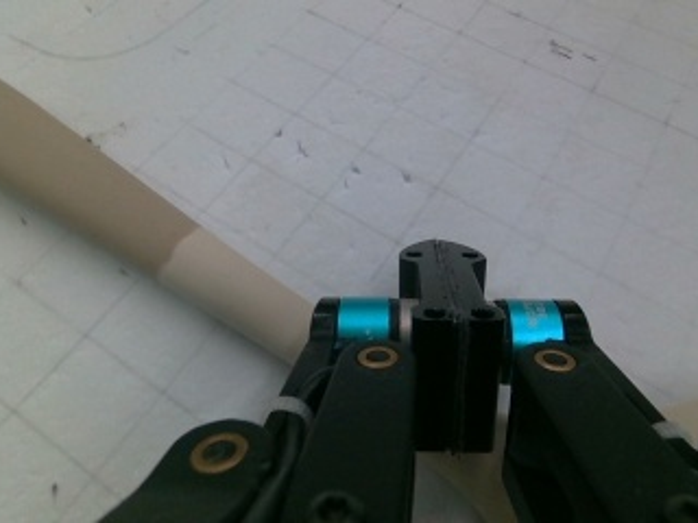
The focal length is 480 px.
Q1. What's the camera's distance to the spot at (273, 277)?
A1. Roughly 4.7 inches

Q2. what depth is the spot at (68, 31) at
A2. Roughly 6.4 inches

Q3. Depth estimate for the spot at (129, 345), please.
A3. Roughly 4.4 inches

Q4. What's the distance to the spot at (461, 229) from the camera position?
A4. Roughly 4.8 inches

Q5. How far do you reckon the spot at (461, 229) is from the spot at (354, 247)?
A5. Roughly 1.1 inches

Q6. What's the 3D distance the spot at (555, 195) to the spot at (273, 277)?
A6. Roughly 3.1 inches

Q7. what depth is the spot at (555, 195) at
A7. Roughly 4.9 inches

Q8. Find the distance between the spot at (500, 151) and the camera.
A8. Roughly 5.2 inches

